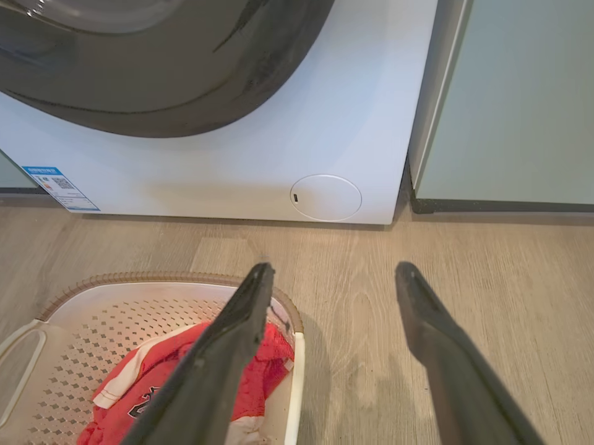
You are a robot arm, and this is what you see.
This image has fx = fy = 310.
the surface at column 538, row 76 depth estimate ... 288 mm
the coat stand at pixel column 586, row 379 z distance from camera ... coat stand not found
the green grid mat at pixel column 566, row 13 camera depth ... can't see any green grid mat
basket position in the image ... column 122, row 303
